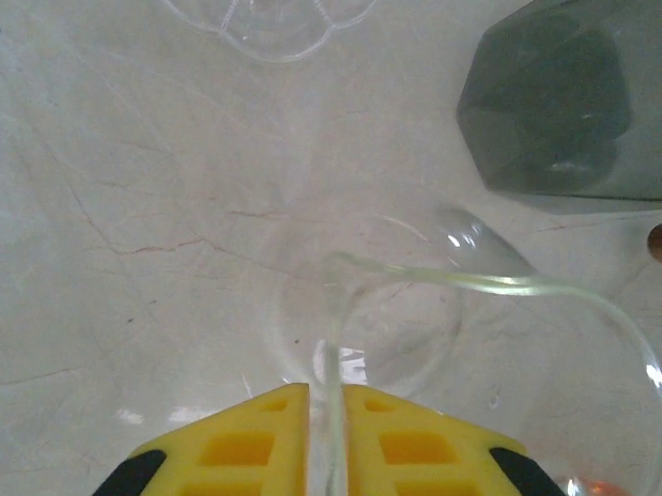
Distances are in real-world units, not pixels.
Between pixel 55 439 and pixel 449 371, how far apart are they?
0.576 ft

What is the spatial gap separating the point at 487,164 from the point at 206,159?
4.70 inches

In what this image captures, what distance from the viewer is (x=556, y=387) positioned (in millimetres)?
214

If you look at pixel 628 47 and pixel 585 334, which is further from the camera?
pixel 585 334

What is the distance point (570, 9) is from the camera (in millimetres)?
127

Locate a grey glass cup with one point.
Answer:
[564,107]

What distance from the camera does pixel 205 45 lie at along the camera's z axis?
0.536 feet

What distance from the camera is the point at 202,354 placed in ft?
0.584

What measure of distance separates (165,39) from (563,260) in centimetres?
20.3

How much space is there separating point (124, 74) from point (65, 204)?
0.183 feet

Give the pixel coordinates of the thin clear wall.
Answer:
(337, 417)

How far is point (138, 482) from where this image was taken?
0.178 feet

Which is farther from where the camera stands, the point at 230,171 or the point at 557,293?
the point at 557,293

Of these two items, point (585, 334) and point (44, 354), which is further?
point (585, 334)

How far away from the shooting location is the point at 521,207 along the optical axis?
0.198 metres

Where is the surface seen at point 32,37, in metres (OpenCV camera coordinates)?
(-0.111, -0.078, 0.152)

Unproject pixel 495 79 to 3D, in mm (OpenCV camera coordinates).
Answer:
(63, -65, 161)

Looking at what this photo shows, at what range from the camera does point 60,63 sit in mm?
155

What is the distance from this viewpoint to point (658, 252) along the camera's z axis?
19.2 cm
